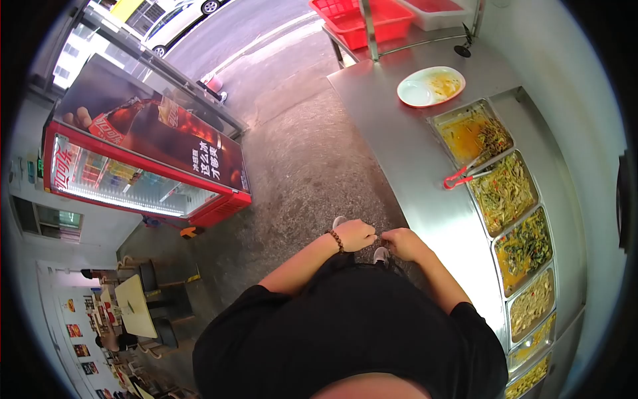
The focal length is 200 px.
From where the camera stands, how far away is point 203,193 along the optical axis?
1.475 meters

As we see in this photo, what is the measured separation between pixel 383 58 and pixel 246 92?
1922mm

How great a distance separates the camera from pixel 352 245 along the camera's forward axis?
456mm

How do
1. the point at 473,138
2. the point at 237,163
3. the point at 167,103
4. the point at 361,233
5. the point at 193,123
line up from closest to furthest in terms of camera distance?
the point at 361,233
the point at 473,138
the point at 167,103
the point at 193,123
the point at 237,163

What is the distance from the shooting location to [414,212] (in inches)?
24.42

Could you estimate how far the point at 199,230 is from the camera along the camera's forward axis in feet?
6.171

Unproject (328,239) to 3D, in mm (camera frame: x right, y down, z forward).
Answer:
(19, 86, 459)

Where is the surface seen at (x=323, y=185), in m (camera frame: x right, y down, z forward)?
(0.027, -0.132, 1.577)

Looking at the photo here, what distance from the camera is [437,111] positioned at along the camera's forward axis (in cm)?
64.9

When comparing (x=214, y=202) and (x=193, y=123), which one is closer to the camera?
(x=193, y=123)

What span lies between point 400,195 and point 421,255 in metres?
0.256

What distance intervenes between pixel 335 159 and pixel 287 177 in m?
0.413

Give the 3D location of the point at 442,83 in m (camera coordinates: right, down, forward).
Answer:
(0.520, -0.503, 0.643)

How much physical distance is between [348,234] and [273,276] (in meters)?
0.194

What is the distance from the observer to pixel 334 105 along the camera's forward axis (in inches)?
65.72

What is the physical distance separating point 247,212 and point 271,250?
1.364ft

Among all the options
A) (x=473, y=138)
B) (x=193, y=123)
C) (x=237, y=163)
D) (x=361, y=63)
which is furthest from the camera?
(x=237, y=163)

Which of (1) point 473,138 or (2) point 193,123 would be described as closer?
(1) point 473,138

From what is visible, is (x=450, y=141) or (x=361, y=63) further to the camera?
(x=361, y=63)

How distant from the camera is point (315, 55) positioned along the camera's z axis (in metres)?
1.900

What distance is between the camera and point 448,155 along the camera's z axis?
2.000ft

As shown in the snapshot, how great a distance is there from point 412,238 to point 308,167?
1.244 metres

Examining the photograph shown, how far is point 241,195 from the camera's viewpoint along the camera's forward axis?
1.496 meters
